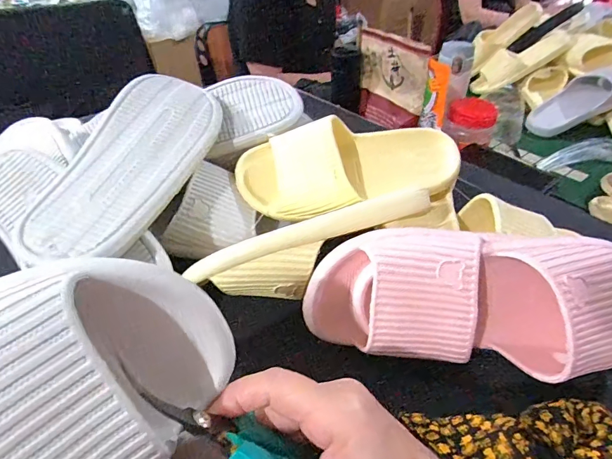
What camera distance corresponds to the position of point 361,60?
2.717 feet

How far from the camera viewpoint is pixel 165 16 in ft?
7.090

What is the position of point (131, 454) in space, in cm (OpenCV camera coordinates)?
(-7.2, 9.3, 16.2)

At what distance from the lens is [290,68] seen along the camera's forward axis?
1.249 metres

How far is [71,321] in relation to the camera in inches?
6.15

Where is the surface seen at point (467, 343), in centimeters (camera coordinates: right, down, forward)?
(12.7, 9.0, 30.8)

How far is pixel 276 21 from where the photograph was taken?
1196 millimetres

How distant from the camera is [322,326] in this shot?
339 millimetres

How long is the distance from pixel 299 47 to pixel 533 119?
0.719 m

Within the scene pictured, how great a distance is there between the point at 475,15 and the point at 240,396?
217.1 centimetres

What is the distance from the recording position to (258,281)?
0.345m

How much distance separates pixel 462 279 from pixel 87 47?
1174 mm

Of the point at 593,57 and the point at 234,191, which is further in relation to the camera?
the point at 593,57

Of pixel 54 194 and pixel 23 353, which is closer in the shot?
pixel 23 353

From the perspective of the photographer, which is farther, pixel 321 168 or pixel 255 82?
pixel 255 82

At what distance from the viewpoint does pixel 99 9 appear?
1054mm

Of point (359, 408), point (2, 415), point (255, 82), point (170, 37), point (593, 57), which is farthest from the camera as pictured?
point (170, 37)

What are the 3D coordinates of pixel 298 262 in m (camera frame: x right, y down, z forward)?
(-0.007, 0.028, 0.340)

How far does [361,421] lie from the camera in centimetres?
18.5

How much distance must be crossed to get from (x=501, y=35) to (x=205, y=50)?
40.14 inches

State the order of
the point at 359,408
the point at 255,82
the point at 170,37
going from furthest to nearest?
the point at 170,37 > the point at 255,82 > the point at 359,408

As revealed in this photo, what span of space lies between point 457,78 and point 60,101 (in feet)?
3.334

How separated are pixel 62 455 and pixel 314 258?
0.224 m
